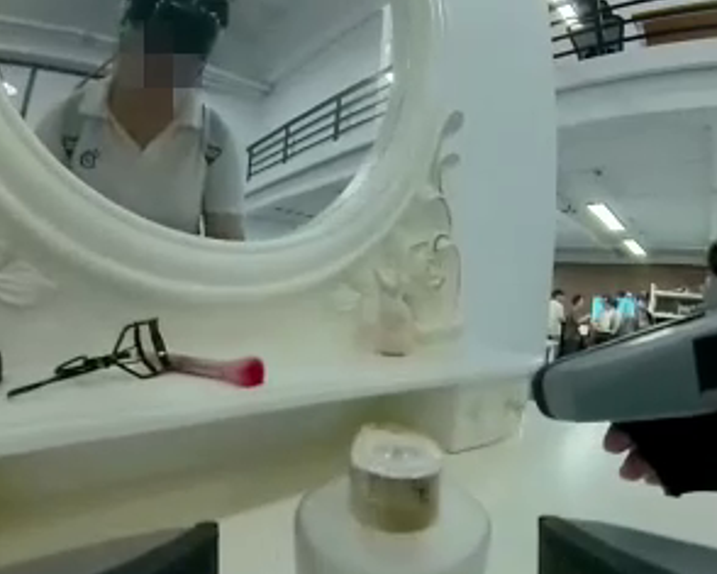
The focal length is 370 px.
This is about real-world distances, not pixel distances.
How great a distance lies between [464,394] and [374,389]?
13.1 centimetres

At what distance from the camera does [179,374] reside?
221 millimetres

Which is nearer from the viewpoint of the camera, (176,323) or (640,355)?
(640,355)

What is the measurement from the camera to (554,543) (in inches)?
2.41

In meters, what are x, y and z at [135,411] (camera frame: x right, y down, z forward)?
(-0.107, 0.056, 0.156)

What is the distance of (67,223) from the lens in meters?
0.212

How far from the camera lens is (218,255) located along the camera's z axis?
0.284 metres

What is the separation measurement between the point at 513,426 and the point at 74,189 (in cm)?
46.9

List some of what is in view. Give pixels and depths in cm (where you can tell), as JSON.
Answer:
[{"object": "raised shelf", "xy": [91, 414], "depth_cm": 14.7}, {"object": "round mirror", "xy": [186, 35]}, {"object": "eyelash curler", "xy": [120, 357], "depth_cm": 20.0}]

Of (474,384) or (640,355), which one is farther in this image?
(474,384)

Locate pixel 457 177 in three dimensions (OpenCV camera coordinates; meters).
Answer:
(0.140, -0.160, 0.518)

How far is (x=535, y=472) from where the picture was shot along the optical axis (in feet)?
0.986

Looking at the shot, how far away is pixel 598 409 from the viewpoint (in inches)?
4.66

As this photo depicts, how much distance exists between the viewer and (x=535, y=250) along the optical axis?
78.9 cm

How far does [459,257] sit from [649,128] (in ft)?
10.789

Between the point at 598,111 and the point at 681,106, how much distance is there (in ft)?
2.158

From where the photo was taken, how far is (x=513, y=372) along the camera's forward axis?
36.9 cm

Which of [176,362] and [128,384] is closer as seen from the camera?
[128,384]
